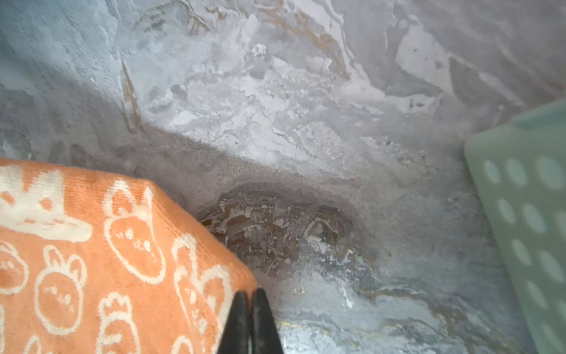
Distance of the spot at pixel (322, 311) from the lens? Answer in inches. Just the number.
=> 6
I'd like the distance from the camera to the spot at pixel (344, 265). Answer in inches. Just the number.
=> 6
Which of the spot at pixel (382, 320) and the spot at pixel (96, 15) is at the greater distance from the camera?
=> spot at pixel (96, 15)
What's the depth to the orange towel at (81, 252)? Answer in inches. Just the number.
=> 6
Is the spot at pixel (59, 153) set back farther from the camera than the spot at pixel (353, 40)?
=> Yes
